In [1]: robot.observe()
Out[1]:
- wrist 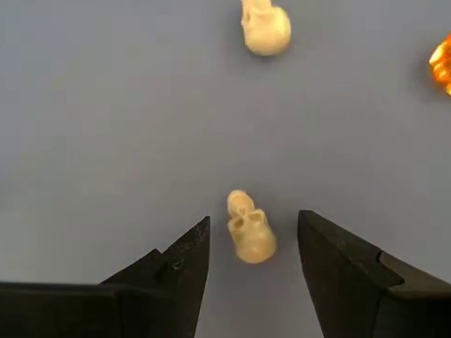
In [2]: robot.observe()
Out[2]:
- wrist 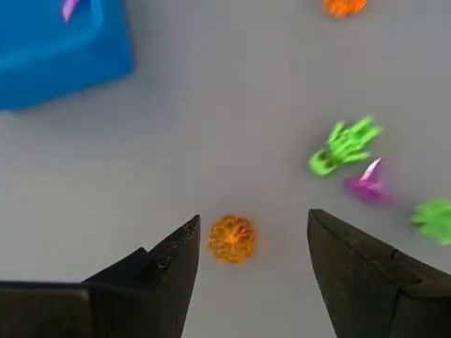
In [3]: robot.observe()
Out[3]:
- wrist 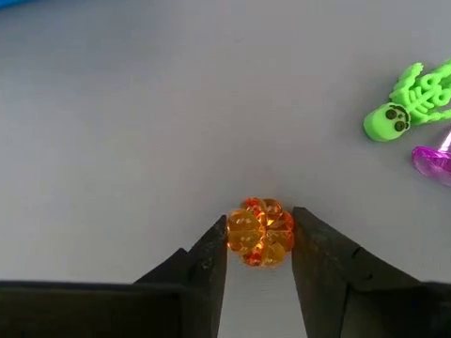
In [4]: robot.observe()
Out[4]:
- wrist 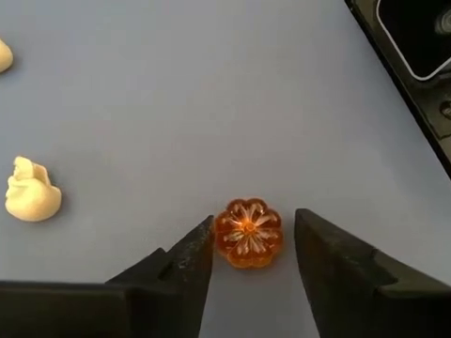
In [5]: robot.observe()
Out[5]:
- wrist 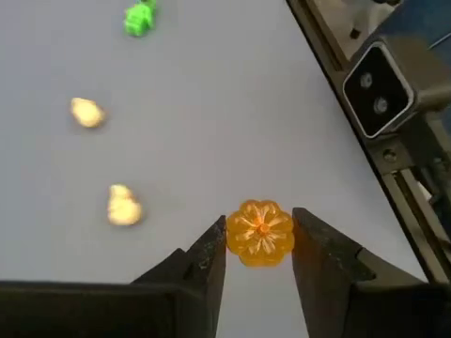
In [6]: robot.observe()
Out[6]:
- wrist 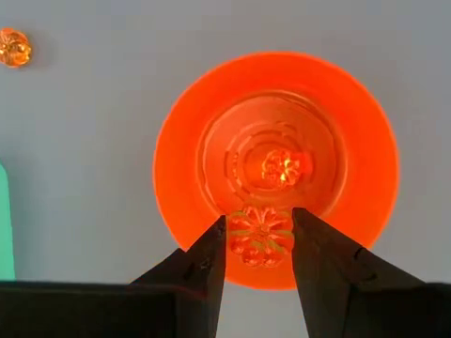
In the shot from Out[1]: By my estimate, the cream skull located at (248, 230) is 3.9 inches from the camera.
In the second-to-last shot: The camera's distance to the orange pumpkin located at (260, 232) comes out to 3.8 inches.
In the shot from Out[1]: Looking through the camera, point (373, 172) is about 4.2 inches away.
